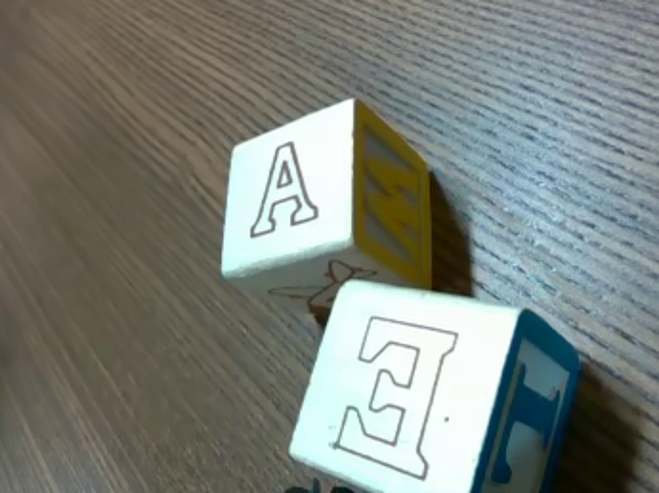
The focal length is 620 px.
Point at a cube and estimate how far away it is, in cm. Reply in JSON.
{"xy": [444, 379], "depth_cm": 8.4}
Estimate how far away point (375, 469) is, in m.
0.086
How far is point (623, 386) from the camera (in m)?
0.098
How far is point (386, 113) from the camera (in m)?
0.147
